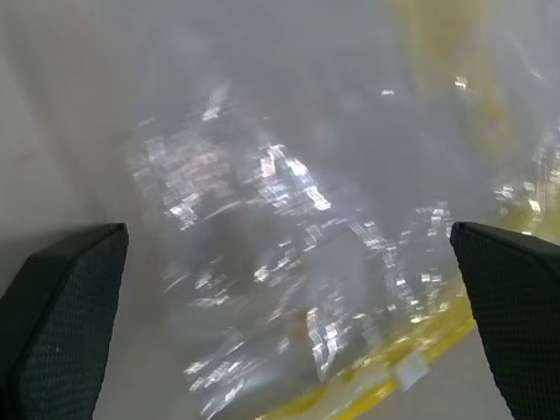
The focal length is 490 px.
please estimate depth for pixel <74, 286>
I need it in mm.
About 71 millimeters from the camera.

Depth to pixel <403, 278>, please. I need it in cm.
About 13.8 centimeters from the camera.

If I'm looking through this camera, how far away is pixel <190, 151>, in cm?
Roughly 10.7 centimeters from the viewpoint.

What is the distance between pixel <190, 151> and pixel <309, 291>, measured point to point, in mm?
That's roughly 44 millimeters.

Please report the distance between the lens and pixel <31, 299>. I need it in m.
That's 0.065 meters.

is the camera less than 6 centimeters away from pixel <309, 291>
no

